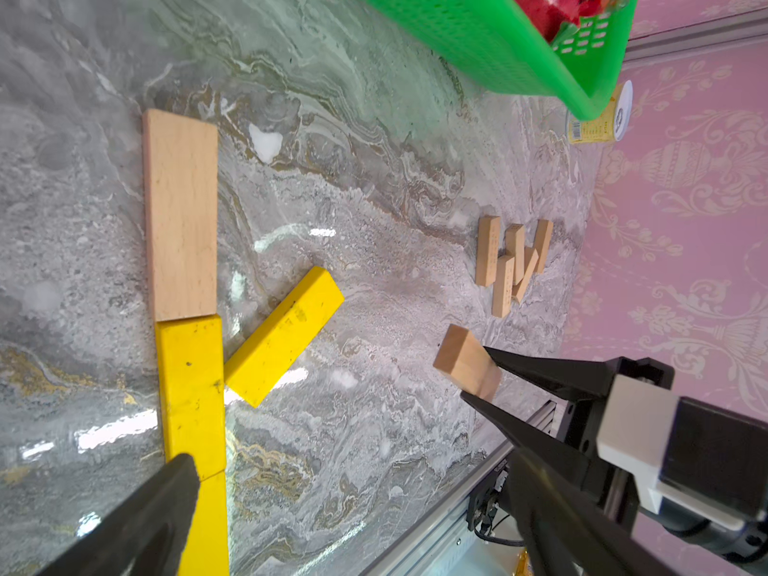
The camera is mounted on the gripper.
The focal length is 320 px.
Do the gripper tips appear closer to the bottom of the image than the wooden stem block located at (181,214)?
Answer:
yes
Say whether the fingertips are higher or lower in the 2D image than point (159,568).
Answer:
higher
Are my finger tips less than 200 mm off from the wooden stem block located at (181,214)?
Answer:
yes
